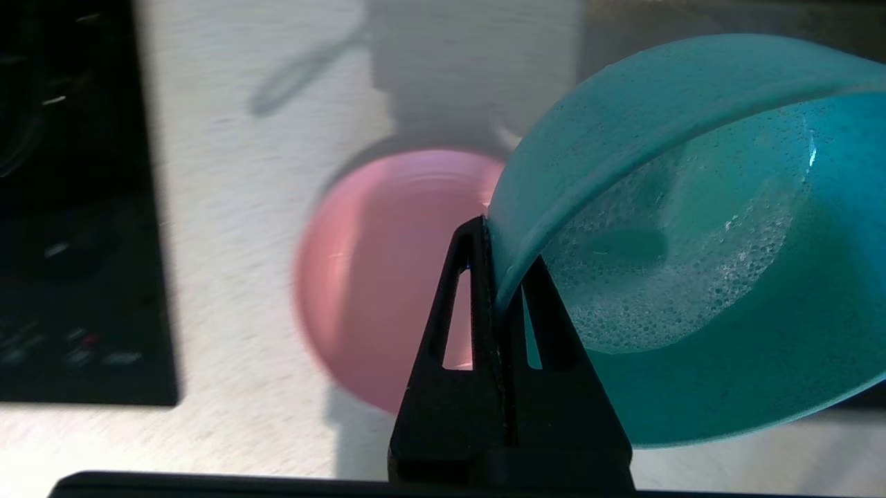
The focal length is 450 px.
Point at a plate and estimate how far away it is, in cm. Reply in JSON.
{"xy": [387, 276], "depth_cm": 32.5}
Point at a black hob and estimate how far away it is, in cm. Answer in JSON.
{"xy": [76, 208], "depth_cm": 30.6}
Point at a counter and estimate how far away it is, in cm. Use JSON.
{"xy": [236, 208], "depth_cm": 31.2}
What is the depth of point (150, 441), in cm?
36.3
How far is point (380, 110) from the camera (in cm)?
29.8
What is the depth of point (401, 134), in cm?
30.3
